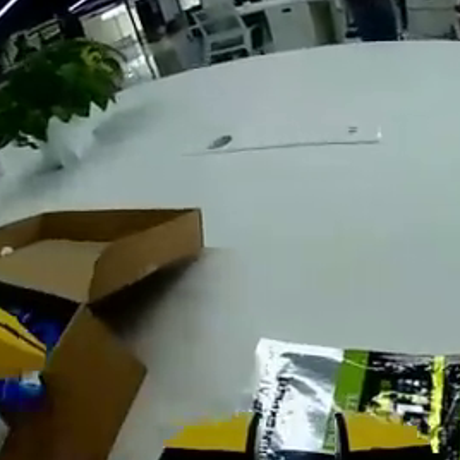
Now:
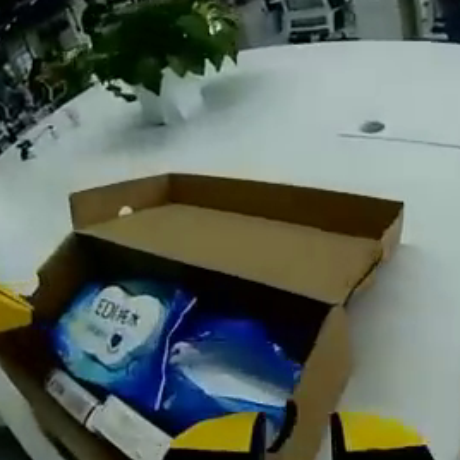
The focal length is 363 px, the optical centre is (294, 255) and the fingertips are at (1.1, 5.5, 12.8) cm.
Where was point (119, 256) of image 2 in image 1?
out of view
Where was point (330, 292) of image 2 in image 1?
[87, 294]
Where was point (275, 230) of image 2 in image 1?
[87, 250]
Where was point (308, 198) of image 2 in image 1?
[130, 218]
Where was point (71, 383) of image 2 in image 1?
out of view
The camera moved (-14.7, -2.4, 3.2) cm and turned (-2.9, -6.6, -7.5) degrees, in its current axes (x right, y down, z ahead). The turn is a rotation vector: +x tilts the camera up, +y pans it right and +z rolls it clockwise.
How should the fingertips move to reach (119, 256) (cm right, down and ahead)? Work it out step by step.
Same point in image 1: out of view, so can't triangulate
Estimated depth ≈ 30.6 cm
Right of the camera ≈ -16.1 cm
Down from the camera ≈ 0.1 cm
From the fingertips = (right, down, depth) - fingertips = (-16.1, 0.1, 30.6) - (1.1, 5.5, 12.8) = (-17.2, -5.4, 17.8) cm
Between the fingers? no
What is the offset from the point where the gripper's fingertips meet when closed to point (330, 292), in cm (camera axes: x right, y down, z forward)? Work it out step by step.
Same point in image 1: (87, 294)
Lens distortion: too large to triangulate
Estimated depth ≈ 21.7 cm
Right of the camera = (x - centre x) × depth / focal length = (330 - 294) × 21.7 / 363 = 2.2 cm
Down from the camera = (y - centre y) × depth / focal length = (292 - 255) × 21.7 / 363 = 2.2 cm
From the fingertips = (right, down, depth) - fingertips = (2.2, 2.2, 21.7) - (1.1, 5.5, 12.8) = (1.1, -3.3, 8.9) cm
Between the fingers? no
